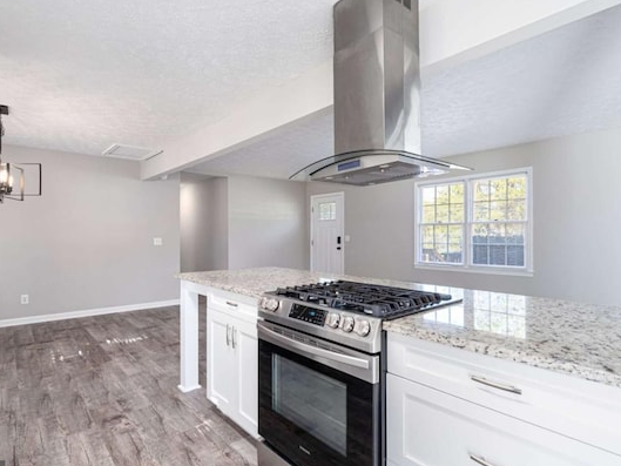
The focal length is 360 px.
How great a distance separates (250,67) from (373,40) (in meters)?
1.16

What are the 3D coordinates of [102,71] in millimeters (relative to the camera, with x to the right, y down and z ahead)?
(-1543, -1203, 2683)

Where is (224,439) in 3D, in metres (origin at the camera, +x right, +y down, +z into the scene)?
(-0.52, 1.26, 2.20)

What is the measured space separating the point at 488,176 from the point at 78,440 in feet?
17.5

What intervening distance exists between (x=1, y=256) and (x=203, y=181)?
375 cm

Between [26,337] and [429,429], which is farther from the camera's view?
[26,337]

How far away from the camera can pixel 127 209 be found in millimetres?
5705

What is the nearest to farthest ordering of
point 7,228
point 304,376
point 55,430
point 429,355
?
point 429,355, point 304,376, point 55,430, point 7,228

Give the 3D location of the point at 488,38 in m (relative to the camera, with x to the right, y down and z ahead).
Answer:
(0.83, -0.90, 1.69)

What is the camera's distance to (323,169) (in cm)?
199

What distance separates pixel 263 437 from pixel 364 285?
971 millimetres

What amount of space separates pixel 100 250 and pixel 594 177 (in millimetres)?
6655

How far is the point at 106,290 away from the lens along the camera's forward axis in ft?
18.1

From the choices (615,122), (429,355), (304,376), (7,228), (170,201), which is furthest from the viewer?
(170,201)

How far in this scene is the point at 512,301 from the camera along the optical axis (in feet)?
5.85

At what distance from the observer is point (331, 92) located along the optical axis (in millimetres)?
2479

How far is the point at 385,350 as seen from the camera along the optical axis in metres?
1.37

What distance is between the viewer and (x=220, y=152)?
381 cm

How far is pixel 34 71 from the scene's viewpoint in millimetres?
2675

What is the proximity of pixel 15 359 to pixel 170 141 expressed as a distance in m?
2.87

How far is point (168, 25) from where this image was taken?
2120 millimetres

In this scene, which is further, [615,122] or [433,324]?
[615,122]

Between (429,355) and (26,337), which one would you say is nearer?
(429,355)
